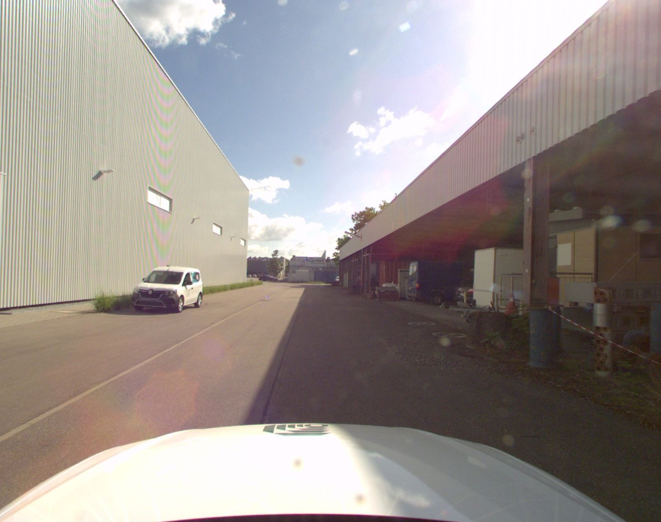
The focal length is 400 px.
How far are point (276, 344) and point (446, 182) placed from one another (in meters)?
8.19

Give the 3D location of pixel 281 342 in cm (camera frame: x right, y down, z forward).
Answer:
(-116, 184, 893)

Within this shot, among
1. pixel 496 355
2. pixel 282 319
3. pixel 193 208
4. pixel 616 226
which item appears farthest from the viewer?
pixel 193 208

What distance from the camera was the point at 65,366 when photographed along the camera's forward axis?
6.16 metres

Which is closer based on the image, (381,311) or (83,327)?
(83,327)

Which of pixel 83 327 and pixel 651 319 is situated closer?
pixel 651 319

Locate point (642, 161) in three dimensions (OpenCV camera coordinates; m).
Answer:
(9.46, -3.00, 13.45)

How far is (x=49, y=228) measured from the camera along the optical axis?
14.0 metres

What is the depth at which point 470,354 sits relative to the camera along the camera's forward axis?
25.5 feet

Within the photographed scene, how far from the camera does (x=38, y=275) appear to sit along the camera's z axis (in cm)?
1342

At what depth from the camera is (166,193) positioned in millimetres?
25968

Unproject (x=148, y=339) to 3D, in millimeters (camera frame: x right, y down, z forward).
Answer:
(-4455, 1864, 9156)

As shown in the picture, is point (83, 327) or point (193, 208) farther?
point (193, 208)

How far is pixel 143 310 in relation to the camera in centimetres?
1492

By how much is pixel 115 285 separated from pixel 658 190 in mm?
23524

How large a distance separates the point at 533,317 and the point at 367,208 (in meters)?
65.7

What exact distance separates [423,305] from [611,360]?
14900 millimetres

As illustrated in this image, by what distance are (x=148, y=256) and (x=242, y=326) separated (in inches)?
553

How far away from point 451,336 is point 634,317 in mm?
3759

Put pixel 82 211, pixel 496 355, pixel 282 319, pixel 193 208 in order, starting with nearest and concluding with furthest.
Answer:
pixel 496 355 → pixel 282 319 → pixel 82 211 → pixel 193 208

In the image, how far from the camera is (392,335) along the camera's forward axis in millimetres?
10256

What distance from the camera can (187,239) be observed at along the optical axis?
30.8 meters

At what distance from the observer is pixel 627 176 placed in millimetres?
15006
